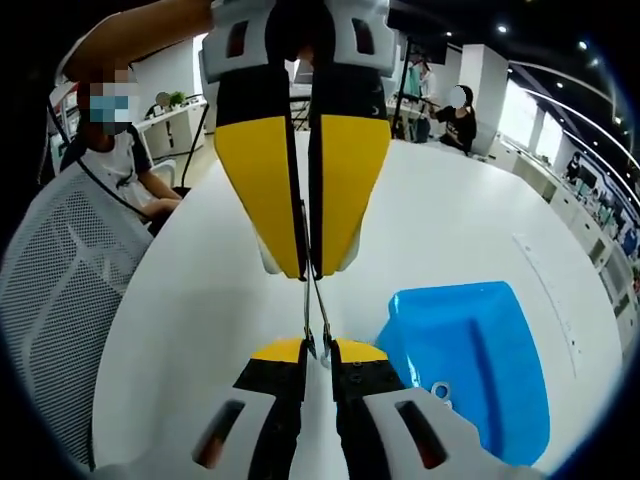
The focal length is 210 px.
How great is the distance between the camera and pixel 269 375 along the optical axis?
2.68 inches

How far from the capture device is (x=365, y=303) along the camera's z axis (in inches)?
6.96

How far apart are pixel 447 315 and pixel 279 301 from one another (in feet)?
0.47

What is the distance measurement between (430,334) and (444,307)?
0.03 m

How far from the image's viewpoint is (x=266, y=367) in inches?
2.89

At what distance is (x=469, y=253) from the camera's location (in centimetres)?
23.1

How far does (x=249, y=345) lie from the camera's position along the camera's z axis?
14.2 cm

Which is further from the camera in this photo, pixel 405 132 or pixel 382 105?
pixel 405 132

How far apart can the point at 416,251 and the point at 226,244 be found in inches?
8.46

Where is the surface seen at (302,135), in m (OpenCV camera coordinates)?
(-0.056, -0.304, 0.534)

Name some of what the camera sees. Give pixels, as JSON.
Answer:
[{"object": "thin tweezers", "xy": [308, 309]}]

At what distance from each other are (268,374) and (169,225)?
0.26 meters

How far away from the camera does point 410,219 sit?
27.2 cm

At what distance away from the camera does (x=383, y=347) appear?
136 millimetres

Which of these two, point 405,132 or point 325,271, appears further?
point 405,132

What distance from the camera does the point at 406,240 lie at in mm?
240

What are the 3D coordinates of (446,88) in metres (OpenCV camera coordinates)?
(1.126, -1.418, 1.279)

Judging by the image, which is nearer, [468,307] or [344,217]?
[344,217]
